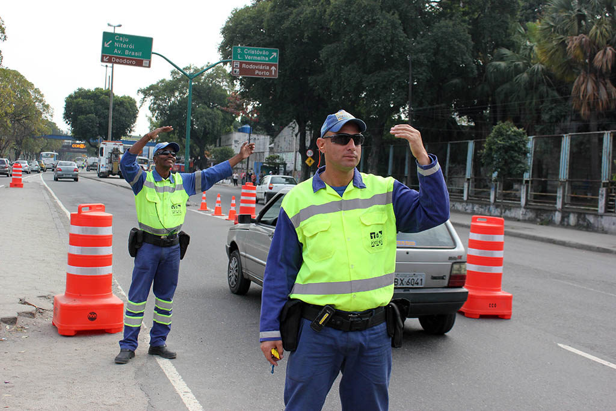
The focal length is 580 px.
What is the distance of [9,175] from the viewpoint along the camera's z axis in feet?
179

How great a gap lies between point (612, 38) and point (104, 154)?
43875 millimetres

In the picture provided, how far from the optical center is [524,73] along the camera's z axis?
28906mm

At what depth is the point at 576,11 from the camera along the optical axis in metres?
23.0

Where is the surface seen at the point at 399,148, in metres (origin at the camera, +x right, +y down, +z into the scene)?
(5.42, -3.37, 34.31)

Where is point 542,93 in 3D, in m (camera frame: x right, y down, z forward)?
(11.38, -5.43, 28.22)

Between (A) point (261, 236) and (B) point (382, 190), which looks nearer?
(B) point (382, 190)

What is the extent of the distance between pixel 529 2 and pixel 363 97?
1756 centimetres

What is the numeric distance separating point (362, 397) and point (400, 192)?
1.00 m

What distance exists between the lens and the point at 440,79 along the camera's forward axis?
33.2 m

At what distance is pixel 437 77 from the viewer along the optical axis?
32719 mm

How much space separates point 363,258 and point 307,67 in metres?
35.0

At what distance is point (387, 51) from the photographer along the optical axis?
2964 cm

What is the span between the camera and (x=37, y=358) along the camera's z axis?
16.4 ft

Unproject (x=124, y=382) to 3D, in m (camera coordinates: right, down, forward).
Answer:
(-1.44, 1.38, 4.54)

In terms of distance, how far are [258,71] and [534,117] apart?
45.5 feet

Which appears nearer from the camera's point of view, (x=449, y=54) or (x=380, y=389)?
(x=380, y=389)

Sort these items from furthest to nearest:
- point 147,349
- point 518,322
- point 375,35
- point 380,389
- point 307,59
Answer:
1. point 307,59
2. point 375,35
3. point 518,322
4. point 147,349
5. point 380,389

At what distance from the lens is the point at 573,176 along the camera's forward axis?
22.1 metres

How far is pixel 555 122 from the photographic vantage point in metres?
27.8

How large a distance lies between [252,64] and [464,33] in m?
11.3

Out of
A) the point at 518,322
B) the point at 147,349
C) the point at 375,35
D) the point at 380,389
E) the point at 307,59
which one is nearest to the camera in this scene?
the point at 380,389

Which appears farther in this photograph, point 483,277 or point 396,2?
point 396,2
